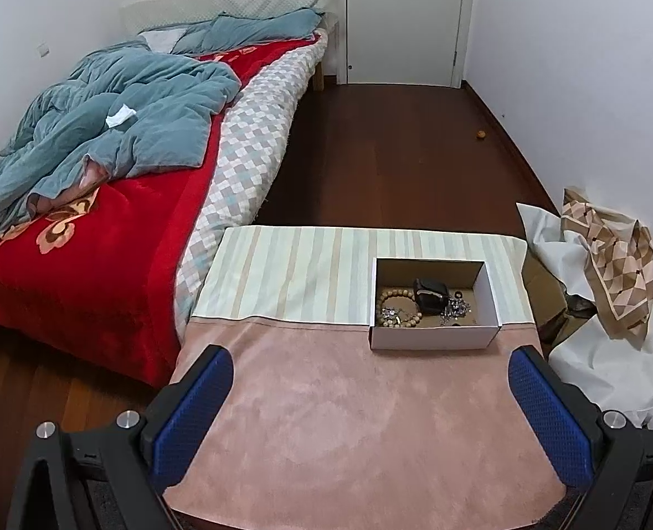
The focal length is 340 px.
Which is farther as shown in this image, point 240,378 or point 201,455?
point 240,378

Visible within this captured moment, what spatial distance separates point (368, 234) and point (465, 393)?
0.333 meters

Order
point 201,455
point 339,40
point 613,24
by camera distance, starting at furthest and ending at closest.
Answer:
point 339,40
point 613,24
point 201,455

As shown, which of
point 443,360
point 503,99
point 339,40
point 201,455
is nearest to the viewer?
point 201,455

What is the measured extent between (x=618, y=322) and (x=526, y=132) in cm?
110.1

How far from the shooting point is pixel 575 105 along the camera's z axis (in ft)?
2.959

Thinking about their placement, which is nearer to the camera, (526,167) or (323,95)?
(526,167)

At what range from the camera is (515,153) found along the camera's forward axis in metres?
1.468

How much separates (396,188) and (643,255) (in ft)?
3.308

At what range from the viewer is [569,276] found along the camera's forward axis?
2.592 ft

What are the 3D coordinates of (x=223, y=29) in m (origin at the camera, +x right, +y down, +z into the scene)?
(-0.675, -1.400, 1.626)

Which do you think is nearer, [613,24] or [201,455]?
[201,455]

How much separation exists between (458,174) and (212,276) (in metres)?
1.272

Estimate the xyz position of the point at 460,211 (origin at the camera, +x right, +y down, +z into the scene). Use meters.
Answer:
(0.543, -0.219, 1.296)

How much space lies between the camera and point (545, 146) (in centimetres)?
118.2

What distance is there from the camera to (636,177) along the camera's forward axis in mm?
650

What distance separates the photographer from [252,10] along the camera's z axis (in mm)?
1681

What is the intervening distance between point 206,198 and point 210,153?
162 millimetres

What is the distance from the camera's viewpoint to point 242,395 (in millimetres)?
445

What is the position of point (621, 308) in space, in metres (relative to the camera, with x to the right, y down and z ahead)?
(0.744, 0.125, 0.622)

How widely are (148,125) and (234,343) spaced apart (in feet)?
2.004

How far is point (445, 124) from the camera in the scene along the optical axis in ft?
5.804

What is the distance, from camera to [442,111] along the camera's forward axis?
74.29 inches
